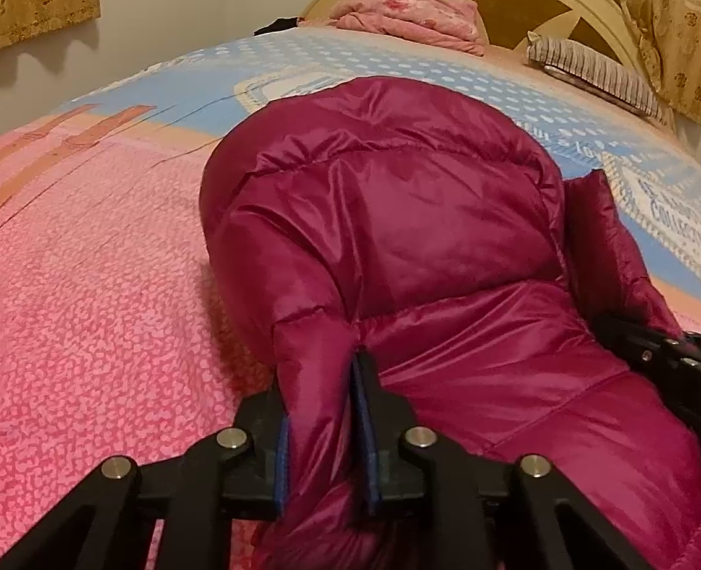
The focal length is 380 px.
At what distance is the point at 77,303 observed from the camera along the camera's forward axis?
0.191 m

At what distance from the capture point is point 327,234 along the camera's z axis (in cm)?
13.7

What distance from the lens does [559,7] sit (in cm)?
113.6

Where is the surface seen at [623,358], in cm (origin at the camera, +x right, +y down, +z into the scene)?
(13.9, 3.8, 15.7)

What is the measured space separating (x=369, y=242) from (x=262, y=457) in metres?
0.086

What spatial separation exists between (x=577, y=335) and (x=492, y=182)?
0.080 metres

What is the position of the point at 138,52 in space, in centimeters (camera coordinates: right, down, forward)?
(-89.9, -100.3, 125.7)

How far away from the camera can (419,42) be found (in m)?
1.095

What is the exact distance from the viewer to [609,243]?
18.0cm

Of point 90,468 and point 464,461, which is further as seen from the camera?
point 90,468

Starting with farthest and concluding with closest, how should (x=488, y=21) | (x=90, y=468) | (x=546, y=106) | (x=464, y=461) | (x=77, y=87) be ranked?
(x=488, y=21)
(x=77, y=87)
(x=546, y=106)
(x=90, y=468)
(x=464, y=461)

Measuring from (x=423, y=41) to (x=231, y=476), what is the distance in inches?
52.74

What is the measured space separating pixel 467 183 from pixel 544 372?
3.43 inches

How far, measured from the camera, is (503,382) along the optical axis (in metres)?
0.124

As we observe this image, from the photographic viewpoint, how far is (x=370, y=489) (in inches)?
2.74

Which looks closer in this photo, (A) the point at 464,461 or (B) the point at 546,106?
(A) the point at 464,461

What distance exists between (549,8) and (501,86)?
38.39 inches

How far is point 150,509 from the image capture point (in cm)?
6.4

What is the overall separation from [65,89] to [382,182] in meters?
1.523

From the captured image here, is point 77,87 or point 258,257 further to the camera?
point 77,87

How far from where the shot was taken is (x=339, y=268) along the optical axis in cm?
13.4

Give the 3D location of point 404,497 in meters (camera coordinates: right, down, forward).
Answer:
(0.011, 0.042, 0.067)

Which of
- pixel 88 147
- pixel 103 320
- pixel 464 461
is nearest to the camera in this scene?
pixel 464 461
